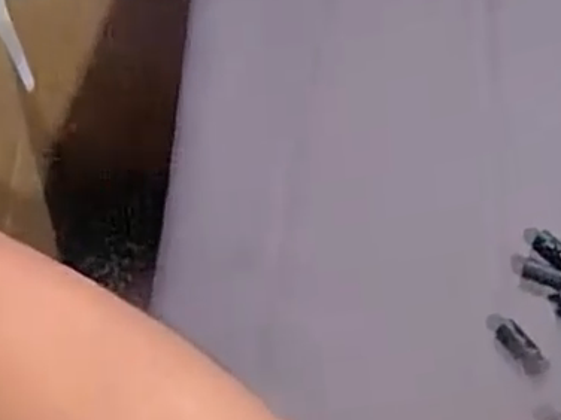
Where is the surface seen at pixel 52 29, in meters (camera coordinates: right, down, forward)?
(-0.210, -0.169, 0.803)

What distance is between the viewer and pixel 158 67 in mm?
818

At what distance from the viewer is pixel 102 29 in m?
0.80

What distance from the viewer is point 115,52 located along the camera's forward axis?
81.6 cm

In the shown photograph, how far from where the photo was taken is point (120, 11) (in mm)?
780

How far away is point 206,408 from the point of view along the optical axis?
288mm

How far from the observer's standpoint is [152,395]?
28.6 centimetres

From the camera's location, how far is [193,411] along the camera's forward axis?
11.25 inches

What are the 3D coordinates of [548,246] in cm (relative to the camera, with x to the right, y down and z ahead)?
(11.7, 1.6, 36.5)

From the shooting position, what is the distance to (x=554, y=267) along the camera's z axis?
360mm

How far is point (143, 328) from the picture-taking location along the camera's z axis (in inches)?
11.96
